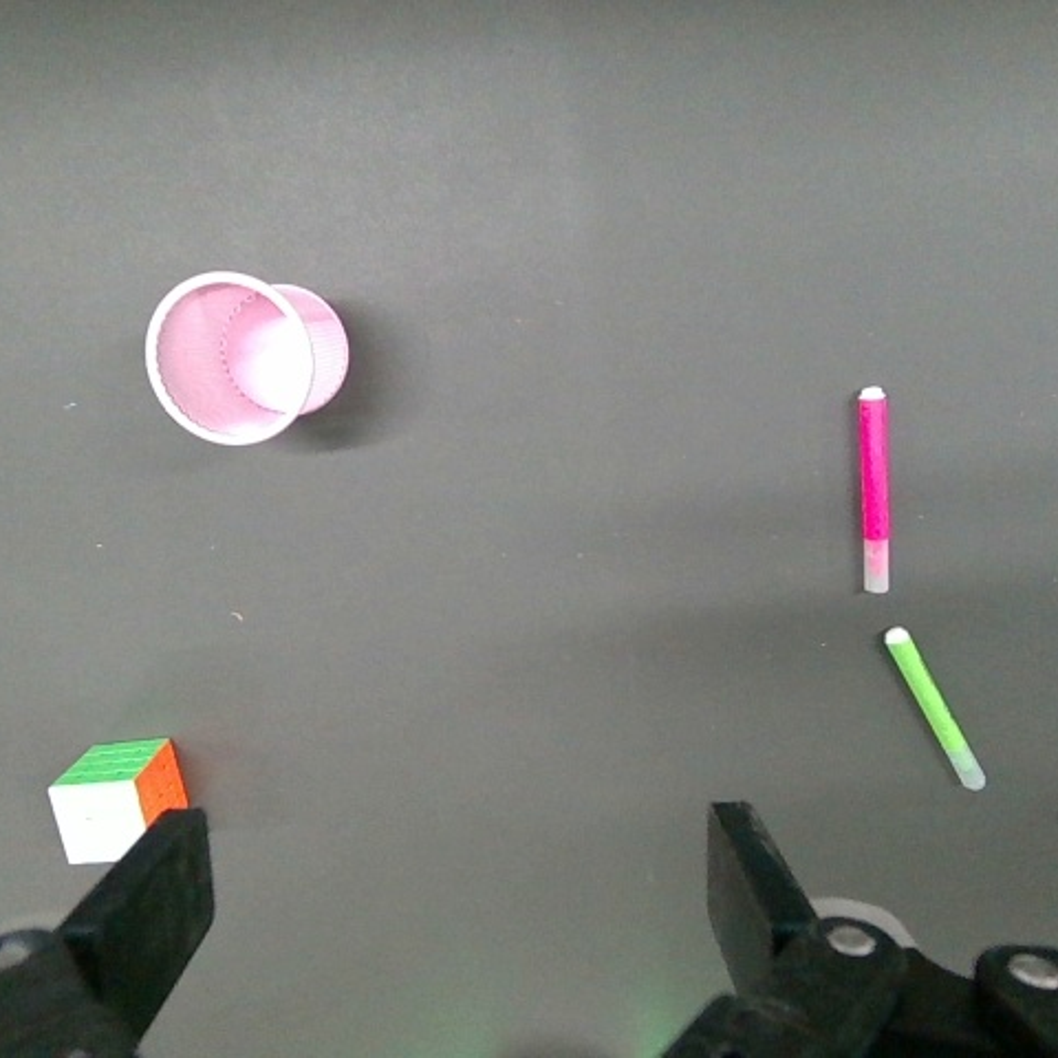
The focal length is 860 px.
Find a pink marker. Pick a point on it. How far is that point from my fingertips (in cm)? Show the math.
Where the fingertips would meet: pixel (462, 861), depth ≈ 16.4 cm
Pink marker: pixel (873, 446), depth ≈ 52.6 cm
Forward = object depth - fingertip depth = 52.6 - 16.4 = 36.2 cm
Right of the fingertips ≈ 23.2 cm
Down from the fingertips ≈ -11.9 cm
Total distance = sqrt(forward^2 + right^2 + down^2) = sqrt(36.2^2 + 23.2^2 + (-11.9)^2) = 44.6 cm
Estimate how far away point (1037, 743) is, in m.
0.581
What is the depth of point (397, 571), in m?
0.574
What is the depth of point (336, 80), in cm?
49.6
